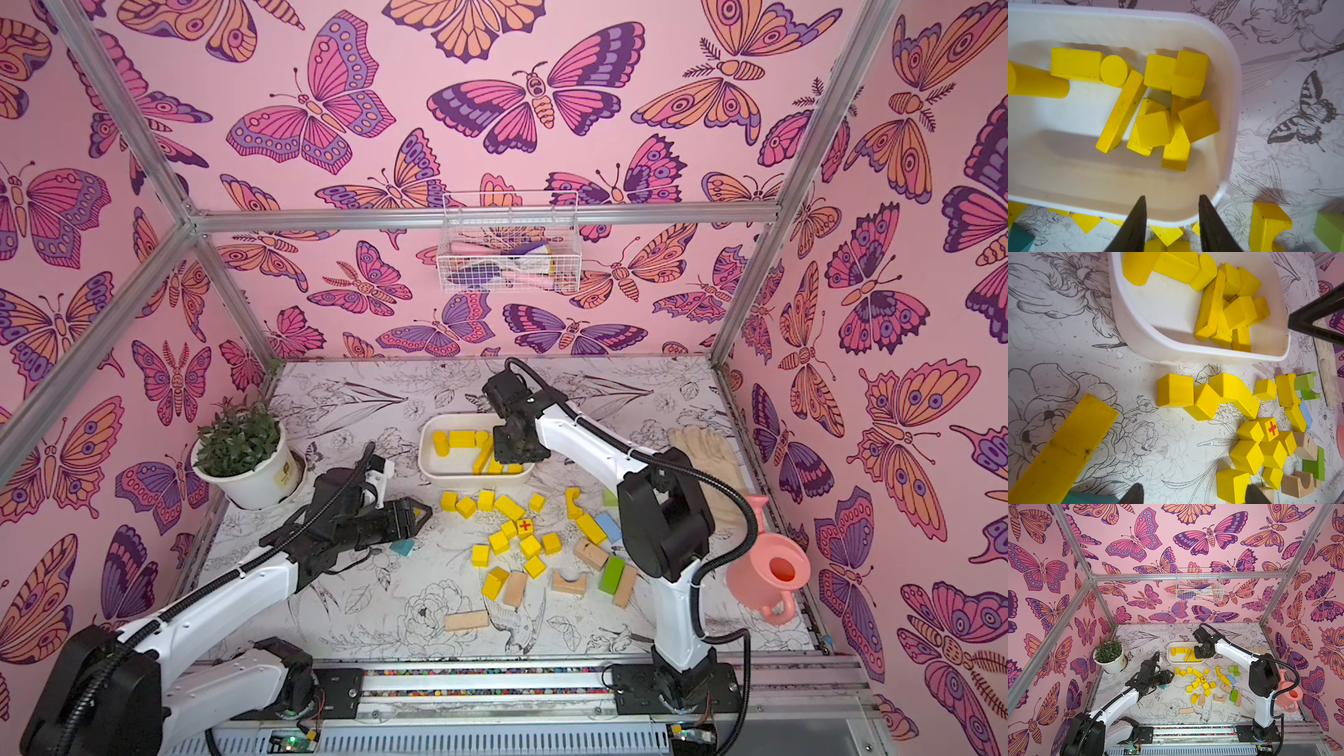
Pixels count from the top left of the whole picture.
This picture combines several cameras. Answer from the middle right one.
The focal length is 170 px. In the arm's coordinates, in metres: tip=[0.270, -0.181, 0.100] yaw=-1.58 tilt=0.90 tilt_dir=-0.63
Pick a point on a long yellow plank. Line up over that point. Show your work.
Long yellow plank: pixel (1054, 464)
Where the gripper would land: (1141, 470)
Gap right in the picture ≈ -0.068 m
Gap up in the picture ≈ 0.012 m
Picture right, in the arm's axes = (cos(yaw), sin(yaw)) = (cos(-1.58), sin(-1.58)) = (-0.009, -1.000)
Picture up, in the arm's axes = (-sin(yaw), cos(yaw)) = (1.000, -0.009)
Move = gap right × picture right + gap up × picture up = -0.068 × (-0.009, -1.000) + 0.012 × (1.000, -0.009) = (0.013, 0.068) m
Target = tip + move = (0.270, -0.181) + (0.013, 0.068) = (0.283, -0.113) m
Length of the move = √(0.013² + 0.068²) = 0.069 m
Lined up to begin with (within 0.02 m)? 0.069 ≥ 0.02, so no
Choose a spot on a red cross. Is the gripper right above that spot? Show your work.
Red cross: pixel (1271, 429)
Where the gripper would land: (1141, 470)
Gap right in the picture ≈ 0.183 m
Gap up in the picture ≈ 0.041 m
Picture right, in the arm's axes = (cos(yaw), sin(yaw)) = (cos(-1.58), sin(-1.58)) = (-0.009, -1.000)
Picture up, in the arm's axes = (-sin(yaw), cos(yaw)) = (1.000, -0.009)
Move = gap right × picture right + gap up × picture up = 0.183 × (-0.009, -1.000) + 0.041 × (1.000, -0.009) = (0.039, -0.183) m
Target = tip + move = (0.270, -0.181) + (0.039, -0.183) = (0.309, -0.364) m
Length of the move = √(0.039² + (-0.183)²) = 0.187 m
Lined up (within 0.02 m)? 0.187 ≥ 0.02, so no
